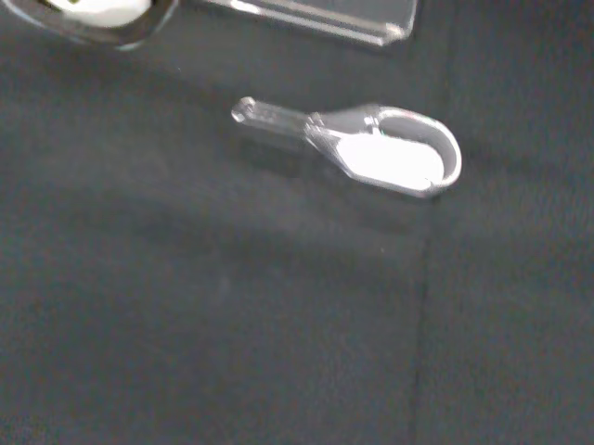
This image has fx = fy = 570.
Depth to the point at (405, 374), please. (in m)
0.229 metres
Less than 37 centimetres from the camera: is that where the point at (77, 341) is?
Yes
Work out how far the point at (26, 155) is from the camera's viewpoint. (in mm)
249 millimetres
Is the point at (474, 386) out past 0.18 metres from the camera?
Yes
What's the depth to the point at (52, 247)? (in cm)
23.3 centimetres
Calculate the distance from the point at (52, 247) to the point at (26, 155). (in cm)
4.7 centimetres
